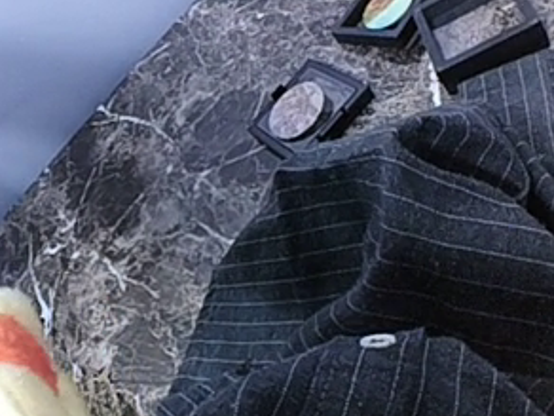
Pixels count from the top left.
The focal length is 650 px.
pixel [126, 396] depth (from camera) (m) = 0.383
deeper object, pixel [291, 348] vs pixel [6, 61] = pixel [6, 61]
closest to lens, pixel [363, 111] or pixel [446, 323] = pixel [446, 323]
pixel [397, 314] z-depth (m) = 0.243
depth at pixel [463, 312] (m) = 0.233
